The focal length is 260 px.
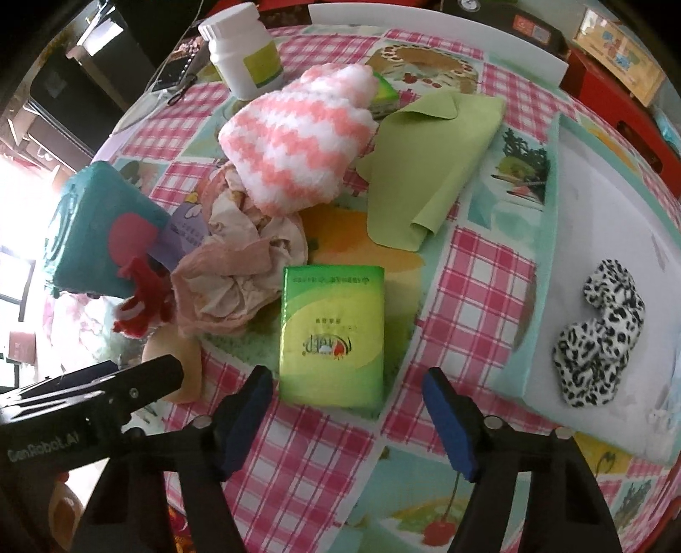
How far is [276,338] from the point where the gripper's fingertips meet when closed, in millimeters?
42

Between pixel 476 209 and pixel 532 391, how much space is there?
0.11 metres

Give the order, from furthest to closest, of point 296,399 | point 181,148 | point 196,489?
point 181,148 → point 296,399 → point 196,489

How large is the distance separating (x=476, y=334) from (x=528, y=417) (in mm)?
62

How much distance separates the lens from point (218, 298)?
12.1 cm

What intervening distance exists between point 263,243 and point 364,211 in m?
0.06

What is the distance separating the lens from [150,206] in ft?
0.44

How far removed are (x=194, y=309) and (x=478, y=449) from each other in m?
0.14

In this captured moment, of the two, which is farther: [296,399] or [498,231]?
[498,231]

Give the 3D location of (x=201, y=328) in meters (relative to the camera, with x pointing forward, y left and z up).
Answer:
(0.122, 0.075, -0.015)

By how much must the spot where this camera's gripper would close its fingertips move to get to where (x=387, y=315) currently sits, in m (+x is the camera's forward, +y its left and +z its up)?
(0.002, -0.020, 0.028)

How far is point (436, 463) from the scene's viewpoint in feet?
0.37

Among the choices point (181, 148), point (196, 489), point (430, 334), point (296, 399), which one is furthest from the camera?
point (181, 148)

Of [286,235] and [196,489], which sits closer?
[196,489]

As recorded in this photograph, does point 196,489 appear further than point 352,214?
No

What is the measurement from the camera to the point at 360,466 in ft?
0.38

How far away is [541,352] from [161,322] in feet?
0.75

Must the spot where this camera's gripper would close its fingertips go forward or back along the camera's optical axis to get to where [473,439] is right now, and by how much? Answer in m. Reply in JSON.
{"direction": "back", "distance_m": 0.063}

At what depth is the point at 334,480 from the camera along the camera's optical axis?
11.6 cm

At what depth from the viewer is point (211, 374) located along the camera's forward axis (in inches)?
5.37

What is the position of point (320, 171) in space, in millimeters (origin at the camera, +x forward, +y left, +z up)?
(99, 10, 53)

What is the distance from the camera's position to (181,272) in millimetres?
107

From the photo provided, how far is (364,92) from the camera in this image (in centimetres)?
9.6

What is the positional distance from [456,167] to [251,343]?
0.16 metres

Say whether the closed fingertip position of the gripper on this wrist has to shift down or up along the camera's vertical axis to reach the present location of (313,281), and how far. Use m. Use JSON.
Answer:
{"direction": "up", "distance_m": 0.045}

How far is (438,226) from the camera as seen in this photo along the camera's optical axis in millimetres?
128

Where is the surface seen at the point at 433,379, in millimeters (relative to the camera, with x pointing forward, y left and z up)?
(102, -37, -33)
